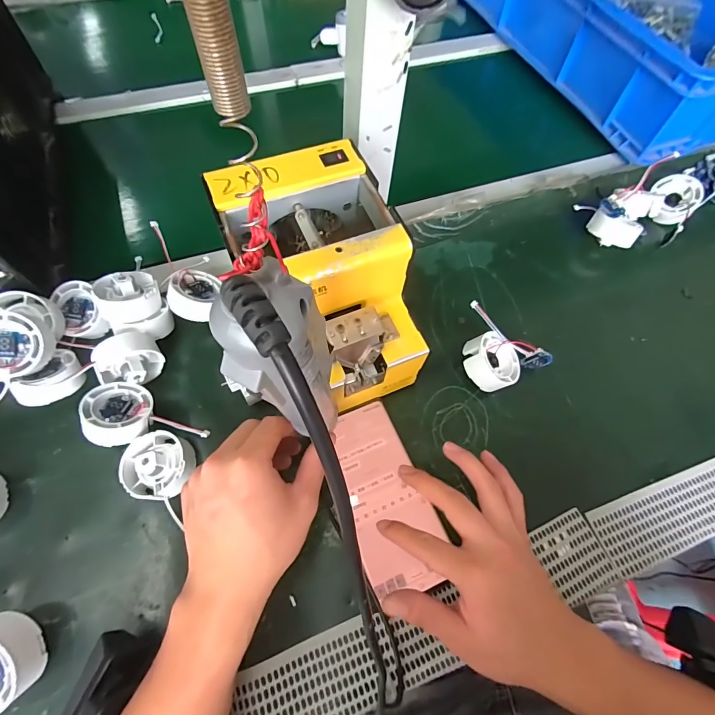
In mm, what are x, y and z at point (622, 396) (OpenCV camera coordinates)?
(272, 40, 397)

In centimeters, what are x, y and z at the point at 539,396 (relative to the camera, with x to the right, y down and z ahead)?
(18.4, 3.9, 39.0)

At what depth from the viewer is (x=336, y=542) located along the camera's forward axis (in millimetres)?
321

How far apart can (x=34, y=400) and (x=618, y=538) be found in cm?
51.8

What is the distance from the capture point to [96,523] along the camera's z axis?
1.051ft

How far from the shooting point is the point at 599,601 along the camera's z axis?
1.547 ft

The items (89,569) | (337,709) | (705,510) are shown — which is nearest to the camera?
(337,709)

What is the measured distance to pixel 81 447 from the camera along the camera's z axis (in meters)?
0.341

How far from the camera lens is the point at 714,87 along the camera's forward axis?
451mm

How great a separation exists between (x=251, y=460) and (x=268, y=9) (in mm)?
1026

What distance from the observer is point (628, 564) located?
320 mm

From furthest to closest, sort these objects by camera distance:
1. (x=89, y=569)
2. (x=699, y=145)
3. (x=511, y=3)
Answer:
(x=511, y=3) → (x=699, y=145) → (x=89, y=569)

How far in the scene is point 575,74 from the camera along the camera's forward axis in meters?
0.573

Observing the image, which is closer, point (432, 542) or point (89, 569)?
point (432, 542)

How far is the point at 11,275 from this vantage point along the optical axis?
34.6 centimetres

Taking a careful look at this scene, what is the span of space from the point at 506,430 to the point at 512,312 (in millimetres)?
138

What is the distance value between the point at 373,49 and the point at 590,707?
0.475m

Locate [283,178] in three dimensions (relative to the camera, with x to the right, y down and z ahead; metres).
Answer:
(-0.057, -0.139, 0.300)

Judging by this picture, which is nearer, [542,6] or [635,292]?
[635,292]

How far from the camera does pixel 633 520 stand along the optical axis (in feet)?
1.107

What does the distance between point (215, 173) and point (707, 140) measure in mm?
667

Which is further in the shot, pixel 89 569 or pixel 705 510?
pixel 705 510

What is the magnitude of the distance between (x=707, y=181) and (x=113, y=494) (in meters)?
0.802
